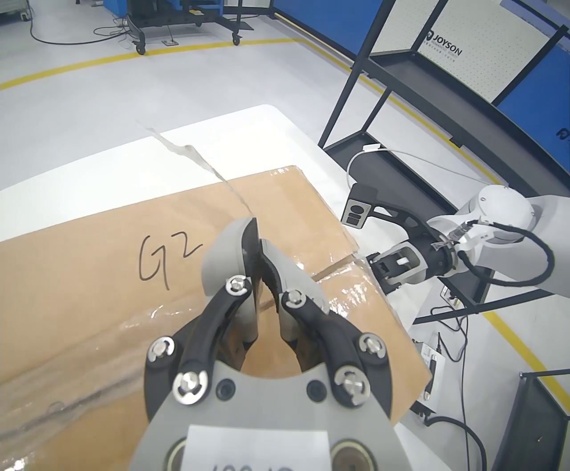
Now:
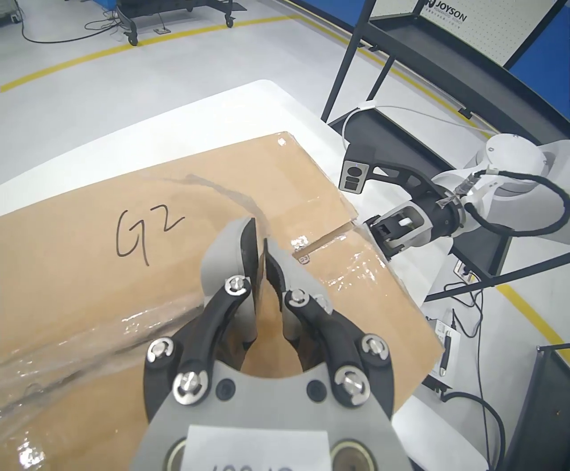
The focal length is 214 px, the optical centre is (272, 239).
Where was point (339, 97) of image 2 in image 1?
[338, 123]
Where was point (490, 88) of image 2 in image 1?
[480, 126]
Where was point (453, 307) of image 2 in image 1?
[438, 331]
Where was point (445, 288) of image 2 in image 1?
[432, 311]
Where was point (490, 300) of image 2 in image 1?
[475, 326]
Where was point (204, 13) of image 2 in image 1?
[212, 29]
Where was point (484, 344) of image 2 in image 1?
[468, 368]
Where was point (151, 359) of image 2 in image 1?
on the gripper
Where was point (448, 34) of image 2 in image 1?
[443, 71]
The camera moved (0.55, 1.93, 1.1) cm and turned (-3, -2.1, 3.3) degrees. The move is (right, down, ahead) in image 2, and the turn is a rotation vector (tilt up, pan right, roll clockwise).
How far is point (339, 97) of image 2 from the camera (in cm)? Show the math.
Match in image 1: (338, 123)
Lens distortion: small
Without the rotation = (338, 123) rotated by (3, 2.1, -3.3) degrees = (341, 103)
Disparity in y = 103 - 97 = 6 px, too small to triangulate
Depth by eye ≈ 172.8 cm
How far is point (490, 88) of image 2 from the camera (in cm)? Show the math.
Match in image 1: (480, 126)
Lens distortion: too large to triangulate
Depth by eye ≈ 48.8 cm
